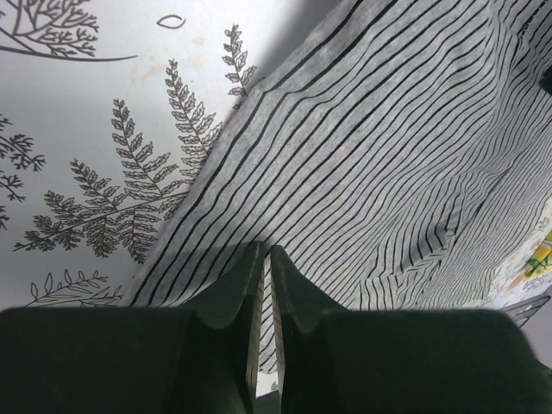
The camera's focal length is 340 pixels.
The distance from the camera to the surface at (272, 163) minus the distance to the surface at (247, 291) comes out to three centimetres.
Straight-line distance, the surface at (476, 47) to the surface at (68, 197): sixteen centimetres.
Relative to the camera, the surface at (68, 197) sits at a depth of ten centimetres.
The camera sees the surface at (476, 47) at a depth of fourteen centimetres.
